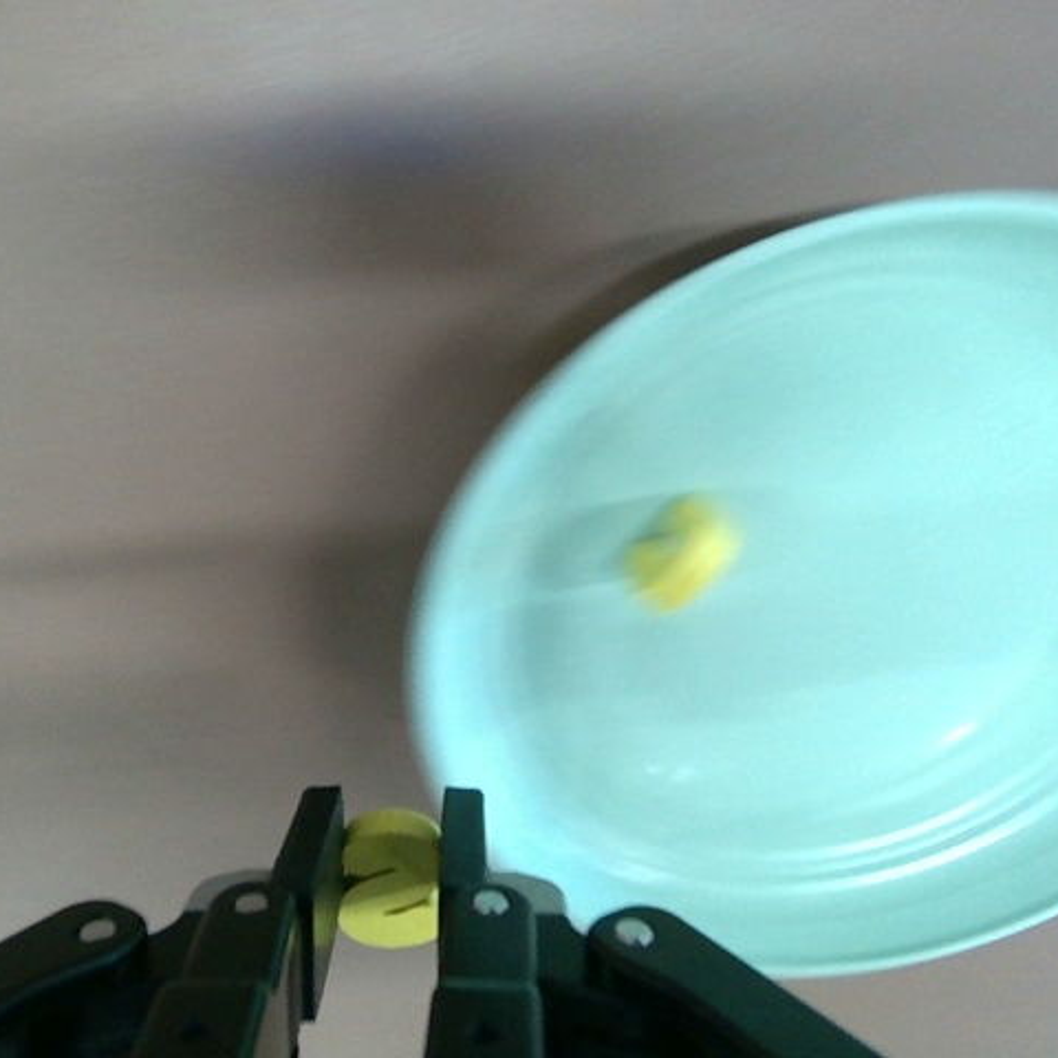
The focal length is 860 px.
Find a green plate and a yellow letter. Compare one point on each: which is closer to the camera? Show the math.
Green plate: pixel (889, 728), depth ≈ 21.9 cm
Yellow letter: pixel (389, 882), depth ≈ 14.4 cm
Compare the depths: 14.4 < 21.9
Closer to the camera: yellow letter
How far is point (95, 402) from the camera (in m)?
0.19
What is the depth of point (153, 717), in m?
0.22
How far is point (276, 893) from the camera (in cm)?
12.0
